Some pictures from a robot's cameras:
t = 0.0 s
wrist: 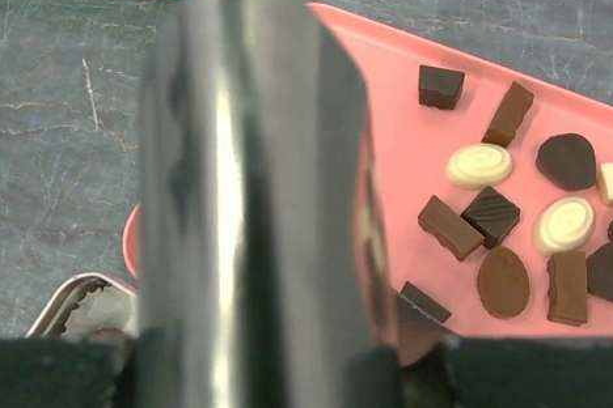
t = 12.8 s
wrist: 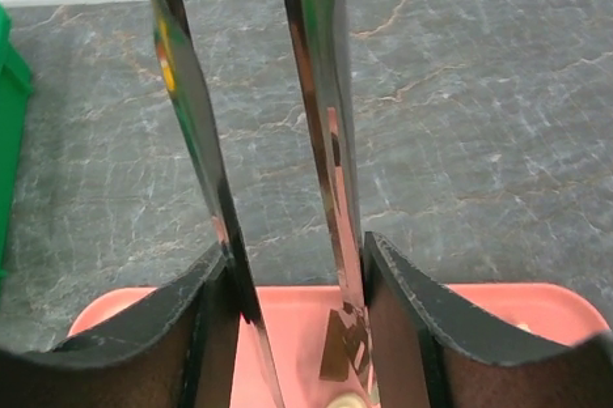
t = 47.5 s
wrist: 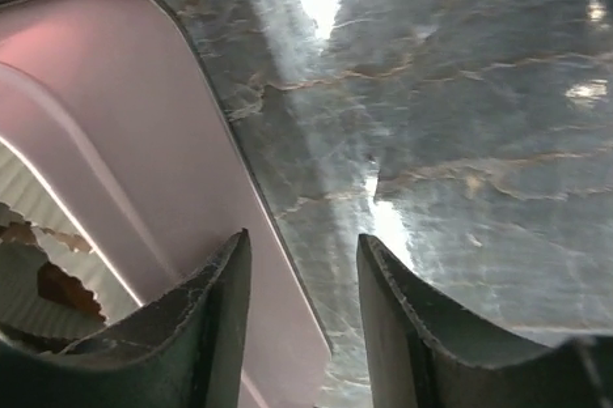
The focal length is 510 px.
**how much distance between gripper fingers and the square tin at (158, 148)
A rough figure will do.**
51 mm.

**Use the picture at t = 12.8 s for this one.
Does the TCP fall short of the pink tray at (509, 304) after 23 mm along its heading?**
Yes.

